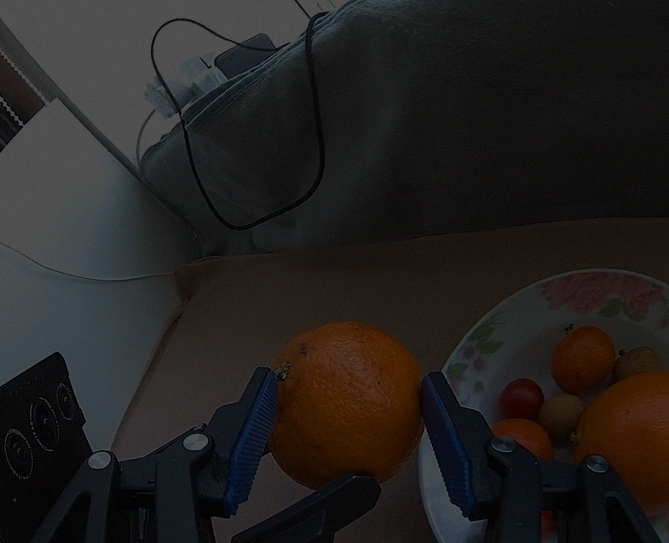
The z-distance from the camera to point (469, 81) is 0.144 metres.
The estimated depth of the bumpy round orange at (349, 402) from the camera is 0.103 metres.
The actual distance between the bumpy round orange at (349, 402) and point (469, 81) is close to 0.160 metres.
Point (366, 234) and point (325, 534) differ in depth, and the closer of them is point (325, 534).
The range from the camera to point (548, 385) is 0.152 metres.
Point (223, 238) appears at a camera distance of 0.449 metres.
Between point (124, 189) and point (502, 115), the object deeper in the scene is point (124, 189).
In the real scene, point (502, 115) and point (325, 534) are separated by 0.204 metres, point to point.
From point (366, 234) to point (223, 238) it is 0.245 metres.
